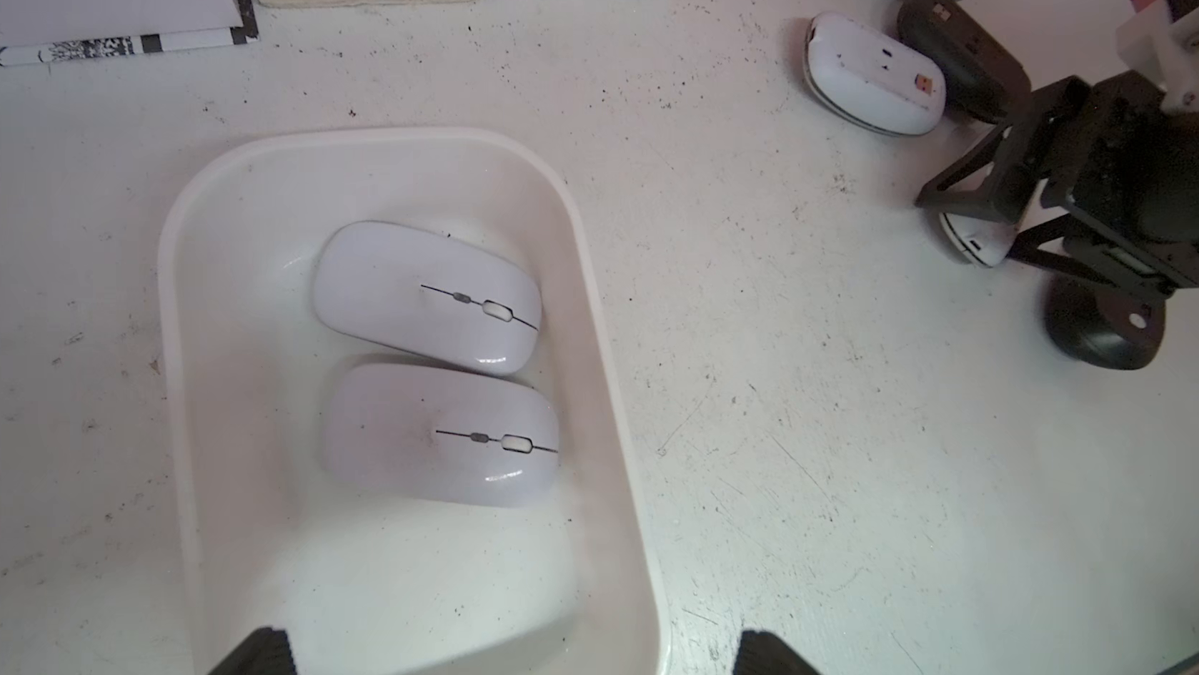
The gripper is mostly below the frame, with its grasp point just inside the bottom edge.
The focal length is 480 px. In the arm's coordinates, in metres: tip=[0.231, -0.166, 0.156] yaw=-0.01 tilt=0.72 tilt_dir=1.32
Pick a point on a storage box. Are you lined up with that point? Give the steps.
Storage box: pixel (612, 412)
Where the gripper would land, going straight down: (468, 571)
Offset right in the picture: about 0.051 m
Offset up in the picture: about 0.063 m
Picture right, in the arm's axes = (cos(yaw), sin(yaw)) = (cos(-0.01), sin(-0.01)) = (1.000, -0.010)
Picture up, in the arm's axes = (-sin(yaw), cos(yaw)) = (0.010, 1.000)
Move = offset right * picture right + offset up * picture up = 0.051 * (1.000, -0.010) + 0.063 * (0.010, 1.000) = (0.052, 0.062) m
Target = tip + move = (0.231, -0.166) + (0.052, 0.062) = (0.283, -0.104) m
Length of the move = sqrt(0.052^2 + 0.062^2) = 0.081 m
Lined up (within 0.02 m)? 0.081 >= 0.02, so no
